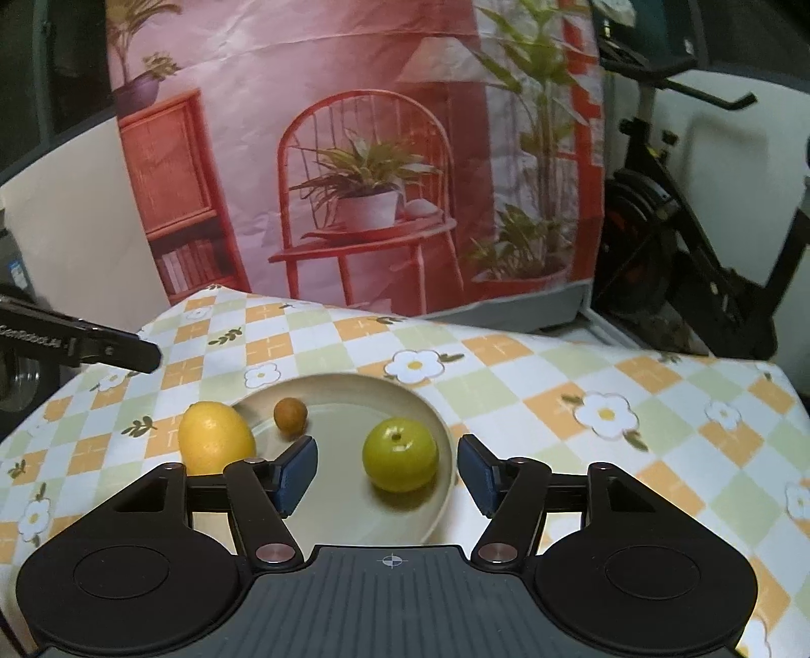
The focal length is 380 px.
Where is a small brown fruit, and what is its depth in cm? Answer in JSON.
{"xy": [290, 414], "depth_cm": 27.9}
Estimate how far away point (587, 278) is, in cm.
108.4
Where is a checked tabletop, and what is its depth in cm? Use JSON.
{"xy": [633, 405], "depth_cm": 26.6}
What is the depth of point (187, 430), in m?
0.232
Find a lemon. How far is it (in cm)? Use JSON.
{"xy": [215, 438], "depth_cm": 22.8}
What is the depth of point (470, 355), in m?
0.361
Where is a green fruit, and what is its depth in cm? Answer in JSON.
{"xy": [400, 454], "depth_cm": 21.9}
